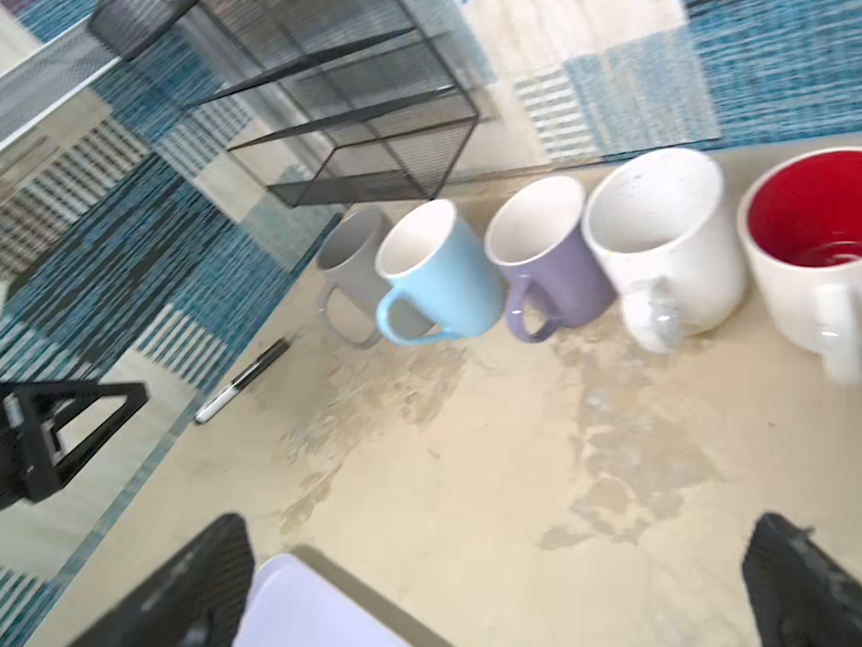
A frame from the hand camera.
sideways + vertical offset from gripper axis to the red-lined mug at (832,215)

20.8 cm right and 3.2 cm down

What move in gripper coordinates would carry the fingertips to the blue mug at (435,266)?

4.8 cm left, 10.4 cm down and 30.5 cm forward

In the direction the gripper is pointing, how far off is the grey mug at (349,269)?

34.8 cm

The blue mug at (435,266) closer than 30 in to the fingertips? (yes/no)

yes

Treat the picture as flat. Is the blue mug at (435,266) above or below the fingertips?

above

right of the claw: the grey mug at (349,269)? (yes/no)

no

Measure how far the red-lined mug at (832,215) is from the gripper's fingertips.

31.0 cm

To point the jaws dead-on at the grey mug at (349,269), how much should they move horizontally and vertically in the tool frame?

13.1 cm left and 12.9 cm down

